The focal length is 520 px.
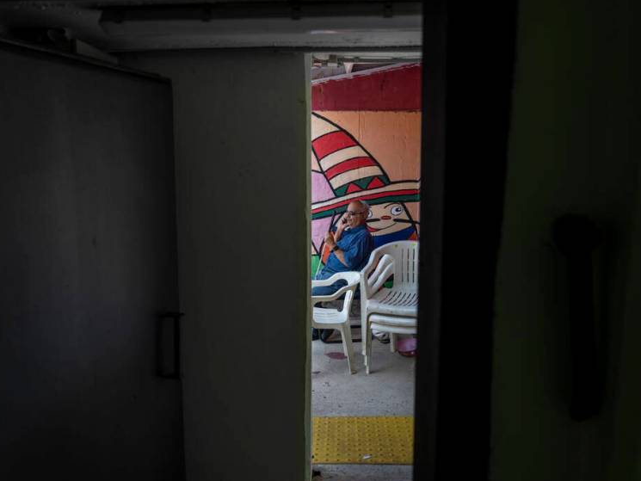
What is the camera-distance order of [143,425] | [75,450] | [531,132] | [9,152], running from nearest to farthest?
[531,132], [9,152], [75,450], [143,425]

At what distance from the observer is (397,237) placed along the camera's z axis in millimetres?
5946

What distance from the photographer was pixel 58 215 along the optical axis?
1.36 metres

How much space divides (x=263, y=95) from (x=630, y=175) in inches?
72.0

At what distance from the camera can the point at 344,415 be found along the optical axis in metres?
3.94

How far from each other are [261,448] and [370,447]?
1.16 metres

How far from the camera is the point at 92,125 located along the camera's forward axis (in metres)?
1.53

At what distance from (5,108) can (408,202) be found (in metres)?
4.99

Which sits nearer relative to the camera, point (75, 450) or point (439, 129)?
point (439, 129)

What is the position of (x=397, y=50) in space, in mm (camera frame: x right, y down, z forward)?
(333, -824, 2287)

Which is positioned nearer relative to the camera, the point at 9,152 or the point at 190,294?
the point at 9,152

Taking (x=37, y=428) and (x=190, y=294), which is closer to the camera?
(x=37, y=428)

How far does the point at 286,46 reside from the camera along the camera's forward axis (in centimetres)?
222

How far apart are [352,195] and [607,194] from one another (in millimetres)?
5176

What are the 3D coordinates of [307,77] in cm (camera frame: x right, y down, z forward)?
(-6, -72, 233)

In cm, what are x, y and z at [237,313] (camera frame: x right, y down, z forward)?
(-39, 34, 244)

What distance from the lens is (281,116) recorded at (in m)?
2.32

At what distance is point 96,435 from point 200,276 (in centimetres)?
94

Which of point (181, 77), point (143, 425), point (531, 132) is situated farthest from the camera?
point (181, 77)

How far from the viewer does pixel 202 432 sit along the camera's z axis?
2.53 metres

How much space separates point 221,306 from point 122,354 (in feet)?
2.38

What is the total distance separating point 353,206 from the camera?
5793mm

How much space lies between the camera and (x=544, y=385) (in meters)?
0.74
